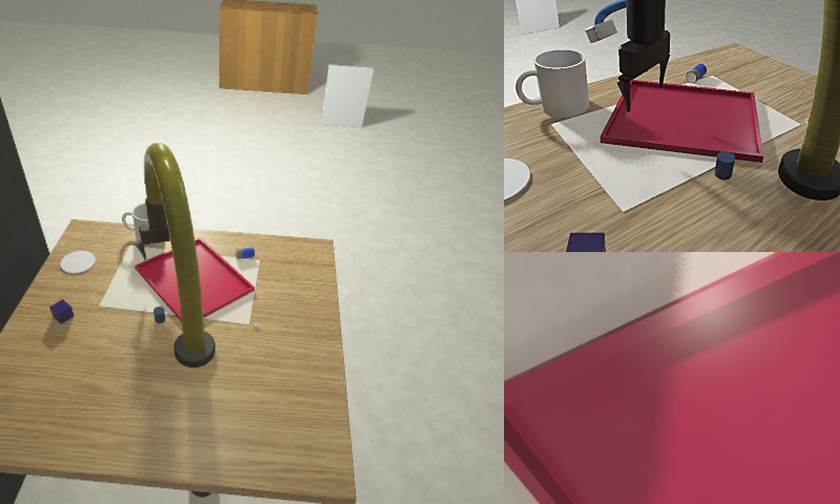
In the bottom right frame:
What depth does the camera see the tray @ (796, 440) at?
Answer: 5.6in
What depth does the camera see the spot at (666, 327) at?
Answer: 4.7in
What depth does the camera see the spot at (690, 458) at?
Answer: 5.8in
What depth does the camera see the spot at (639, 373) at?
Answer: 5.3in
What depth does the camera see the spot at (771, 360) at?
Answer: 5.2in
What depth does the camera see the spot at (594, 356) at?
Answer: 4.8in
